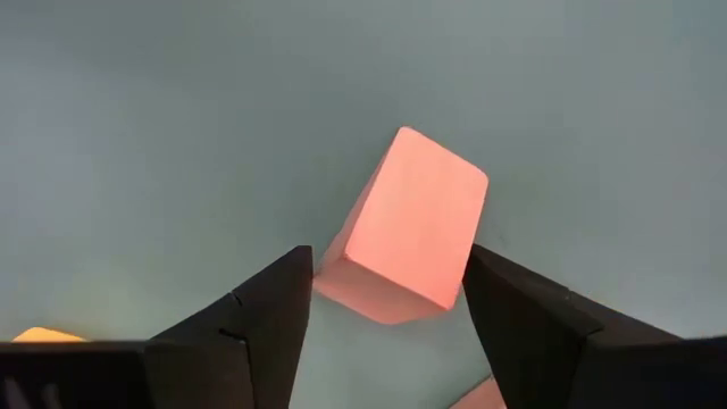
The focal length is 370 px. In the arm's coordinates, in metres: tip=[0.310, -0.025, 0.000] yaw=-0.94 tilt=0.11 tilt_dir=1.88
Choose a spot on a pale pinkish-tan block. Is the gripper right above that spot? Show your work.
Pale pinkish-tan block: at (410, 222)
Spot straight below the gripper: (396, 265)
Offset right in the picture ≈ 0.003 m
Offset up in the picture ≈ 0.020 m
Picture right, in the arm's axes = (cos(yaw), sin(yaw)) = (cos(-0.94), sin(-0.94)) = (0.590, -0.808)
Picture up, in the arm's axes = (-sin(yaw), cos(yaw)) = (0.808, 0.590)
Move = offset right · picture right + offset up · picture up = 0.003 · (0.590, -0.808) + 0.020 · (0.808, 0.590) = (0.018, 0.009) m
Goal = tip + move = (0.310, -0.025) + (0.018, 0.009) = (0.328, -0.016) m
Length of the move = √(0.018² + 0.009²) = 0.02012 m
Lined up (within 0.02 m)? 0.02012 ≥ 0.02, so no
